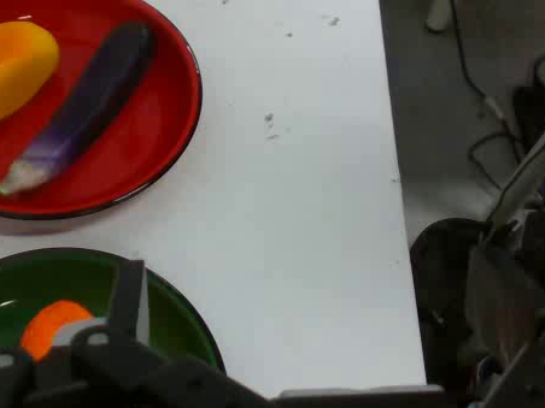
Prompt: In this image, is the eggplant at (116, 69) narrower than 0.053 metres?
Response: yes

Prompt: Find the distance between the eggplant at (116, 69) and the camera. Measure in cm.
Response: 59.3 centimetres

